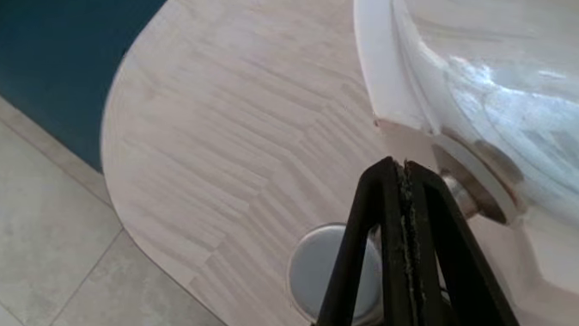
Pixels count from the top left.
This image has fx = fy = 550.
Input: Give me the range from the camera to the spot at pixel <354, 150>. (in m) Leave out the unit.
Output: 0.433
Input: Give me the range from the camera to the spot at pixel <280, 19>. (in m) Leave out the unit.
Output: 0.495
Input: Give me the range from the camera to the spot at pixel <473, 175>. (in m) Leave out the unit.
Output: 0.143
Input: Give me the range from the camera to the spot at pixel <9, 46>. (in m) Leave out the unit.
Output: 1.001
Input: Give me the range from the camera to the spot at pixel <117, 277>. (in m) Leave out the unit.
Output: 1.351
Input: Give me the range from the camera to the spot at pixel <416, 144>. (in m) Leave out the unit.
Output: 0.152
